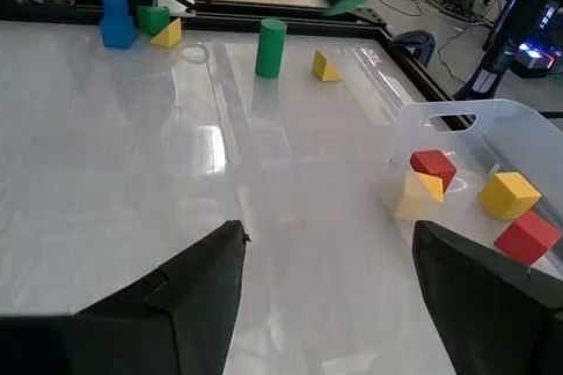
**Pulling a string tight with the red block @ (529, 236) as the anchor and the green cylinder @ (272, 35) as the far end, which way does it stretch in the image, left or right?**
left

**Making a two-panel strip of the green cylinder @ (272, 35) and the yellow block @ (510, 196) arranged as they are in the photo, which panel goes on the left, the green cylinder @ (272, 35) or the yellow block @ (510, 196)?**
the green cylinder

**In normalised coordinates running from -1 at the right edge to +1 at the left edge, is the yellow block @ (510, 196)'s horizontal coordinate negative or positive?**
negative

**Consider two claims. First: the red block @ (529, 236) is farther from the lens than the green cylinder @ (272, 35). Second: the green cylinder @ (272, 35) is farther from the lens than the red block @ (529, 236). Which one is wrong, the second claim or the first claim?**
the first claim

**Would it be accurate to say the red block @ (529, 236) is farther from the camera than the green cylinder @ (272, 35)?**
no

